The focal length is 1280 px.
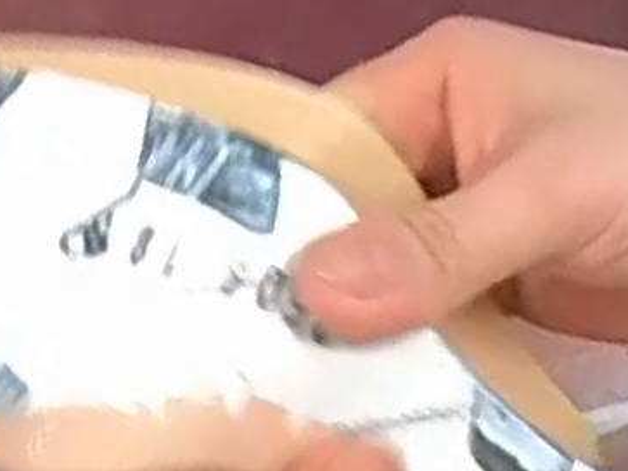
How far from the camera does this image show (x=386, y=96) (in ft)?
0.884

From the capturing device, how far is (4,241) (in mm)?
247

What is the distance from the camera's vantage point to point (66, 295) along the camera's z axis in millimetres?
240

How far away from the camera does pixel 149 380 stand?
23.1cm

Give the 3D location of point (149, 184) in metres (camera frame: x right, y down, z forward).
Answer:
(-0.032, -0.010, 0.251)

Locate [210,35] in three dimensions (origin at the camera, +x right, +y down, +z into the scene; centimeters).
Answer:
(-3.9, -7.3, 47.6)

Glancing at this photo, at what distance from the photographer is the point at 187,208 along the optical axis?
0.814ft

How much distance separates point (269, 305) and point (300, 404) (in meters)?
0.020

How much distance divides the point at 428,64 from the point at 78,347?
0.094 metres

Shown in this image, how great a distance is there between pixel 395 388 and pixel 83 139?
8.1 centimetres

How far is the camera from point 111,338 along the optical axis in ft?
0.770

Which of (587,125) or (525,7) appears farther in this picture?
(525,7)

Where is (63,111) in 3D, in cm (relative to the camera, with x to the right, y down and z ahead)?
(-5.2, -2.6, 26.4)

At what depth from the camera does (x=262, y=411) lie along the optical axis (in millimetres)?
238

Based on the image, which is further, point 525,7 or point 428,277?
point 525,7

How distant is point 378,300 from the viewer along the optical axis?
23.5 cm

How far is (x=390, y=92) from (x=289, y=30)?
0.718 feet

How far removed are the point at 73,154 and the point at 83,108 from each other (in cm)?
1.3

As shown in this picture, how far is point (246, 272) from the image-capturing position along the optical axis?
0.795 feet

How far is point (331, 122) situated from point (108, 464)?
85mm
